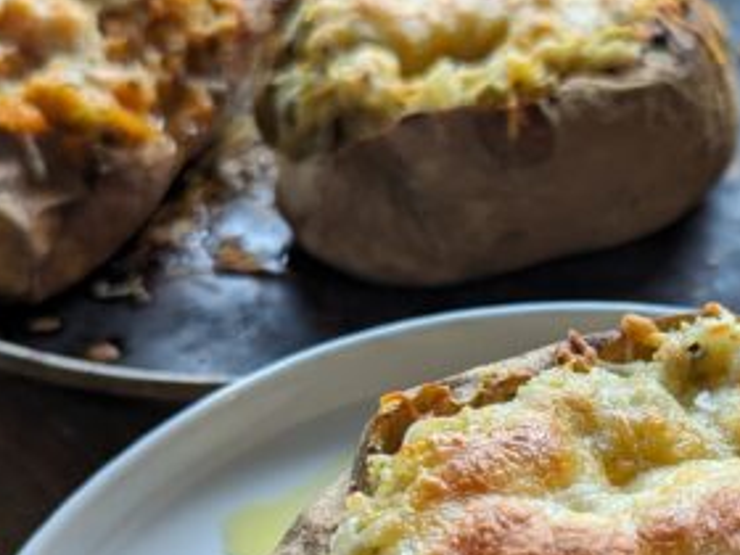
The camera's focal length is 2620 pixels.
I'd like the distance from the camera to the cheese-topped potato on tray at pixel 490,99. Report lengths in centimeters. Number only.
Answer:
56.3
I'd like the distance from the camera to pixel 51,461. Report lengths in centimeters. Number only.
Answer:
54.4
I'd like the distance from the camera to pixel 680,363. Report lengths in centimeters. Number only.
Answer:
44.0
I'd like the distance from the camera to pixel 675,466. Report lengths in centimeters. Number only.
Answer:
42.1
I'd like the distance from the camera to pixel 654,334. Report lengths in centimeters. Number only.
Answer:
44.6
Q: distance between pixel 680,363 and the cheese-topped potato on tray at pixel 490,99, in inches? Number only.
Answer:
5.6
